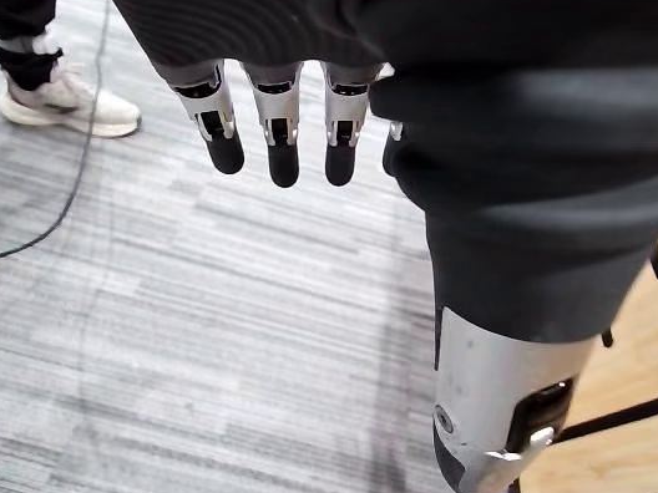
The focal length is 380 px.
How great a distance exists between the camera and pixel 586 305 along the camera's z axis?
0.083m

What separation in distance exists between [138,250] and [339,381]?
474mm

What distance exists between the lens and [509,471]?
125 millimetres

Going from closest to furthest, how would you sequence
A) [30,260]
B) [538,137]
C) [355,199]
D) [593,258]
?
[538,137] < [593,258] < [30,260] < [355,199]

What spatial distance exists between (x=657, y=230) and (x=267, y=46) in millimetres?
85

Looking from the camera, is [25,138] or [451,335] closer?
[451,335]

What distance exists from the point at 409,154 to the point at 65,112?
103.7cm

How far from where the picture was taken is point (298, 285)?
78.6 cm

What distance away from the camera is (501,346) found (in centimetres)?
9.4

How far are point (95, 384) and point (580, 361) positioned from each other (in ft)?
2.287

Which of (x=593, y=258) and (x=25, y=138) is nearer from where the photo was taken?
(x=593, y=258)

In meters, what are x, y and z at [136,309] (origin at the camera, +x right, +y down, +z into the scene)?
(-0.354, 0.116, 0.682)

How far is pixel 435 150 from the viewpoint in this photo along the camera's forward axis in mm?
75

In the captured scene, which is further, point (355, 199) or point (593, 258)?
point (355, 199)

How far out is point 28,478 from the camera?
0.509 meters

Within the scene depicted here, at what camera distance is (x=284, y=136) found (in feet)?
0.564

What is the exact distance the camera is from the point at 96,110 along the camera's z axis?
0.872 metres

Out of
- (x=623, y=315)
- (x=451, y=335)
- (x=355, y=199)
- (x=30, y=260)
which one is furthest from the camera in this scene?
(x=355, y=199)

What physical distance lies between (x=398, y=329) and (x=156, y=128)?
0.756 metres

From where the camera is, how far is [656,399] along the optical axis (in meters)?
0.393

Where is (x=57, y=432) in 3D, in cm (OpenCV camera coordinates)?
(-41.1, 28.2, 54.7)

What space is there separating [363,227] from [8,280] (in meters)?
0.715

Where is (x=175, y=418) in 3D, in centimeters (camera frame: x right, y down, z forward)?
(-24.8, 27.9, 58.7)
